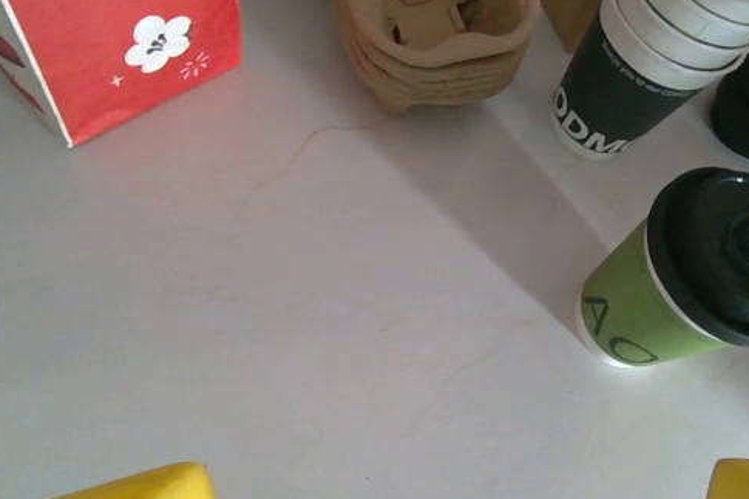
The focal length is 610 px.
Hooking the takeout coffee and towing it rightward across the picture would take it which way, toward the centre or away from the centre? Away from the centre
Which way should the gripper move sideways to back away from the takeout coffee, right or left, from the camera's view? Left
